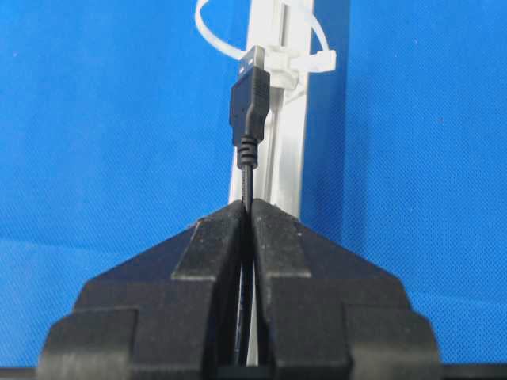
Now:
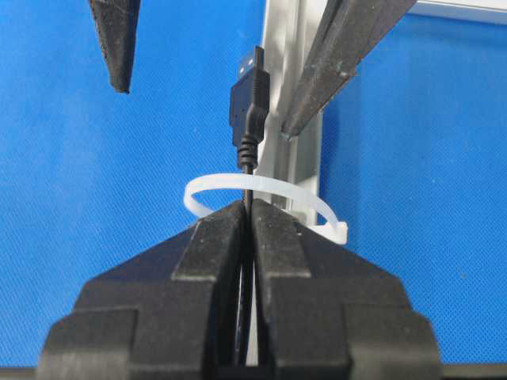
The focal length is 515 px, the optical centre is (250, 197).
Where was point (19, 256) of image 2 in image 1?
[51, 102]
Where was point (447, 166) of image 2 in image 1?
[429, 30]
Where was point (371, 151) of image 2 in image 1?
[362, 17]
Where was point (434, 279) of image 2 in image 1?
[415, 121]
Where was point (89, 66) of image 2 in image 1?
out of view
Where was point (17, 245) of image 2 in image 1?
[49, 93]
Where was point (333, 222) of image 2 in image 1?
[324, 44]
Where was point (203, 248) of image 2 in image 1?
on the gripper
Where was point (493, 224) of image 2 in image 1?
[469, 77]
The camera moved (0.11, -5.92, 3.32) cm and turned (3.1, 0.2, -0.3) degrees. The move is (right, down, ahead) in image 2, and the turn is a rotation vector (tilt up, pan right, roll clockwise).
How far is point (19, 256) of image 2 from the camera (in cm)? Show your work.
In image 1: (51, 102)
Lens distortion: small
Without the rotation = (51, 102) rotated by (-3.1, -0.2, 0.3) degrees = (51, 129)
Shift in y = 129 − 256 = -127 px
Pixels from centre = 129 − 197 = -68 px
Depth = (focal length × move down − pixels from centre × move ahead) ÷ shift = (515 × (-5.92) − (-68) × 3.32) ÷ (-127) = (-3048.8 − (-225.76)) ÷ (-127) = -2823.04 ÷ (-127) = 22.2 cm
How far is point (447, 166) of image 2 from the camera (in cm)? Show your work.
In image 1: (429, 30)
Lens distortion: small
Without the rotation = (429, 30) rotated by (-3.1, -0.2, 0.3) degrees = (425, 61)
Shift in y = 61 − 166 = -105 px
Pixels from centre = 61 − 197 = -136 px
Depth = (focal length × move down − pixels from centre × move ahead) ÷ shift = (515 × (-5.92) − (-136) × 3.32) ÷ (-105) = (-3048.8 − (-451.52)) ÷ (-105) = -2597.28 ÷ (-105) = 24.7 cm
